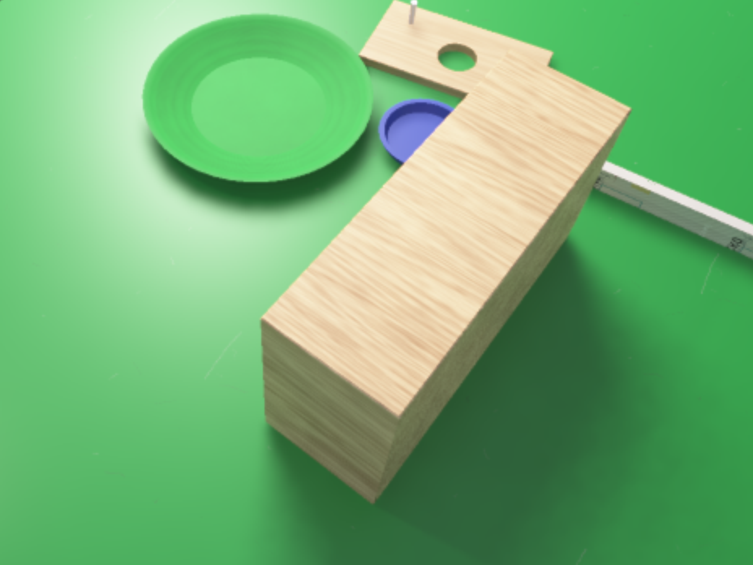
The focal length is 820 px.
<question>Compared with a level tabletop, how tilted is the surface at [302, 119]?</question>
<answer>0°</answer>
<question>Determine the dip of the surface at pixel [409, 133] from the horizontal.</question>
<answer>0°</answer>
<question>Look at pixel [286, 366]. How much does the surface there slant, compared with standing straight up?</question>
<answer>0°</answer>
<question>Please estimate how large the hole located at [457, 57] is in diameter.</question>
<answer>3.2 cm</answer>
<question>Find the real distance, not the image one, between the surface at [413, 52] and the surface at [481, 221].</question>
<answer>27.5 cm</answer>
